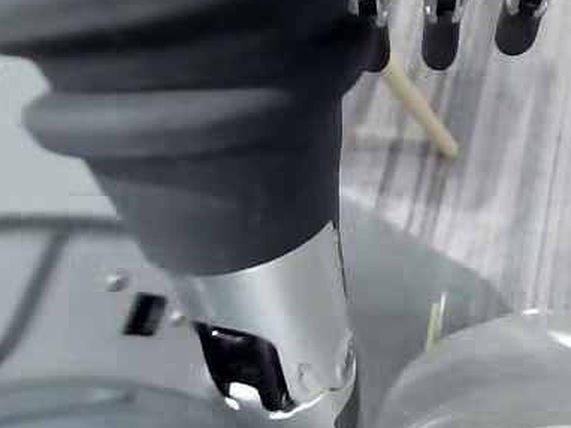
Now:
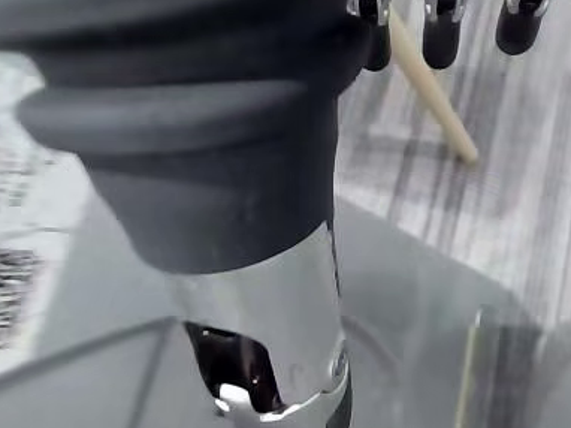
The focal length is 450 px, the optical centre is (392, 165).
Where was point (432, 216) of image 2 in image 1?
[414, 211]
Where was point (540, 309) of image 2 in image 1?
[516, 297]
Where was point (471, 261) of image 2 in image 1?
[451, 253]
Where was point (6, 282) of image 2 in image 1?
out of view
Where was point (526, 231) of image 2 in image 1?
[504, 221]
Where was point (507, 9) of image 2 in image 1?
on the gripper
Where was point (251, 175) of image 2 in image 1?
on the gripper
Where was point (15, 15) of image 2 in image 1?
on the gripper
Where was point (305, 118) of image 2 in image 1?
on the gripper
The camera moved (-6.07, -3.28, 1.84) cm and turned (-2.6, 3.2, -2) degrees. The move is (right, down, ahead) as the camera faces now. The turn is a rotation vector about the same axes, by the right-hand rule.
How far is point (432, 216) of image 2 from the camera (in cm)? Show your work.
Match in image 1: (414, 211)
Lens distortion: small
With the camera's turn undone = (414, 211) rotated by (2.6, -3.2, 2) degrees = (388, 191)
Shift in x = 388 - 432 = -44 px
Pixels from centre = 388 - 392 = -4 px
Depth = (focal length · move right - pixels from centre · move ahead) / shift = (450 · (-6.07) - (-4) · 1.84) / (-44) = (-2731.5 - (-7.36)) / (-44) = -2724.14 / (-44) = 61.9 cm
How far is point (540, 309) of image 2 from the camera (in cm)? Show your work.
Match in image 1: (516, 297)
Lens distortion: small
With the camera's turn undone = (516, 297) rotated by (2.6, -3.2, 2) degrees = (484, 277)
Shift in x = 484 - 540 = -56 px
Pixels from centre = 484 - 392 = 92 px
Depth = (focal length · move right - pixels from centre · move ahead) / shift = (450 · (-6.07) - 92 · 1.84) / (-56) = (-2731.5 - 169.28) / (-56) = -2900.78 / (-56) = 51.8 cm
